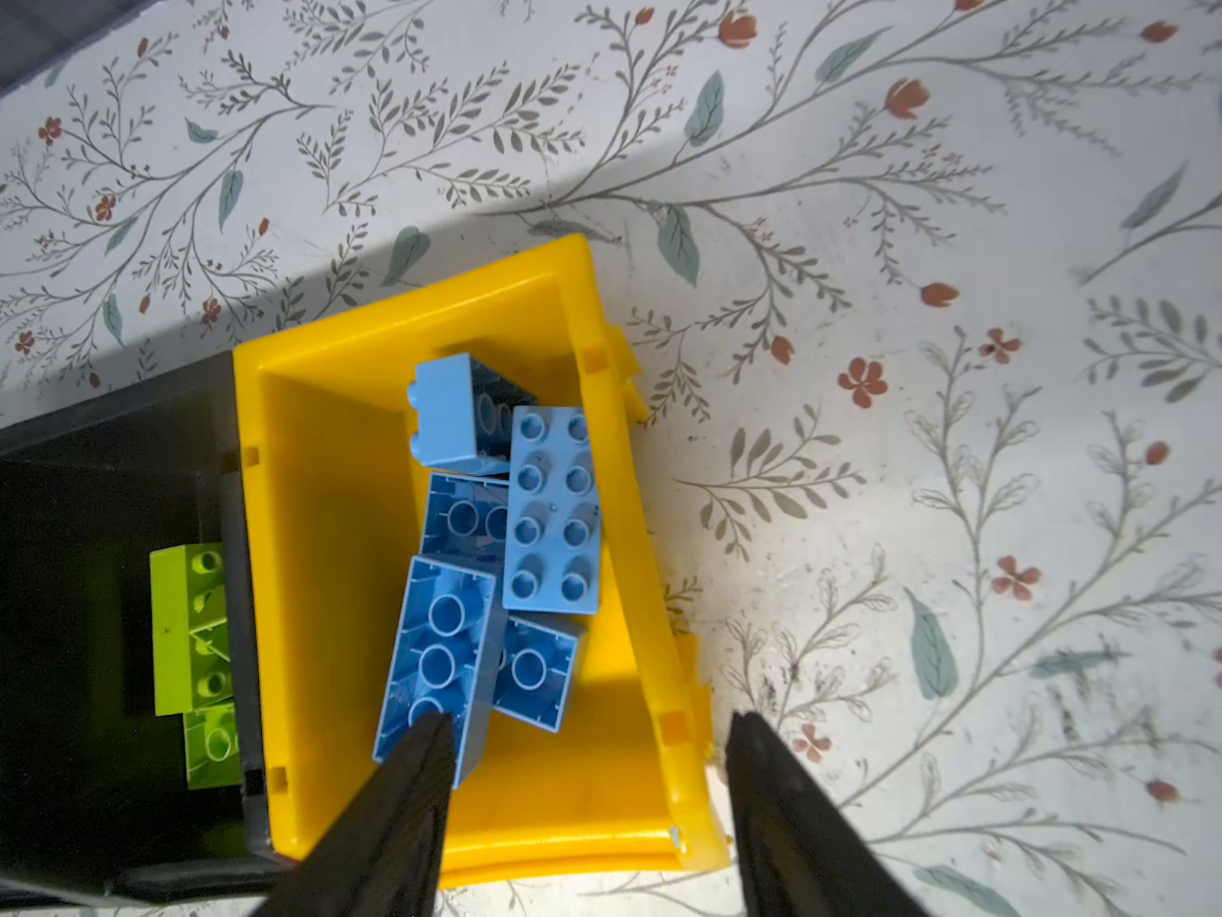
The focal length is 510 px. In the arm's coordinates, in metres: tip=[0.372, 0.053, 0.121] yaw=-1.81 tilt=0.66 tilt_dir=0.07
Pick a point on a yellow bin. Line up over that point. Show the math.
Yellow bin: pixel (589, 797)
Going straight down, the gripper lands at: (631, 690)
Offset right in the image: about -0.023 m
Offset up in the image: about -0.045 m
Image right, in the arm's axes = (cos(yaw), sin(yaw)) = (cos(-1.81), sin(-1.81)) = (-0.237, -0.972)
Image up, in the arm's axes = (-sin(yaw), cos(yaw)) = (0.972, -0.237)
Move = offset right * image right + offset up * image up = -0.023 * (-0.237, -0.972) + (-0.045) * (0.972, -0.237) = (-0.038, 0.033) m
Goal = tip + move = (0.372, 0.053) + (-0.038, 0.033) = (0.334, 0.086) m
Length of the move = sqrt((-0.038)^2 + 0.033^2) = 0.050 m
Lined up already (within 0.02 m)? 0.050 >= 0.02, so no
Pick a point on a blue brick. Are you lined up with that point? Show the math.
Blue brick: pixel (554, 520)
Going straight down, the gripper lands at: (631, 690)
Offset right in the image: about -0.032 m
Offset up in the image: about 0.041 m
Image right, in the arm's axes = (cos(yaw), sin(yaw)) = (cos(-1.81), sin(-1.81)) = (-0.237, -0.972)
Image up, in the arm's axes = (-sin(yaw), cos(yaw)) = (0.972, -0.237)
Move = offset right * image right + offset up * image up = -0.032 * (-0.237, -0.972) + 0.041 * (0.972, -0.237) = (0.047, 0.021) m
Goal = tip + move = (0.372, 0.053) + (0.047, 0.021) = (0.419, 0.074) m
Length of the move = sqrt(0.047^2 + 0.021^2) = 0.051 m
Lined up (within 0.02 m)? 0.051 >= 0.02, so no
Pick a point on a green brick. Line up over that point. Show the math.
Green brick: pixel (187, 571)
Going straight down, the gripper lands at: (631, 690)
Offset right in the image: about -0.199 m
Offset up in the image: about 0.022 m
Image right, in the arm's axes = (cos(yaw), sin(yaw)) = (cos(-1.81), sin(-1.81)) = (-0.237, -0.972)
Image up, in the arm's axes = (-sin(yaw), cos(yaw)) = (0.972, -0.237)
Move = offset right * image right + offset up * image up = -0.199 * (-0.237, -0.972) + 0.022 * (0.972, -0.237) = (0.069, 0.188) m
Goal = tip + move = (0.372, 0.053) + (0.069, 0.188) = (0.441, 0.241) m
Length of the move = sqrt(0.069^2 + 0.188^2) = 0.200 m
Lined up already (within 0.02 m)? 0.200 >= 0.02, so no
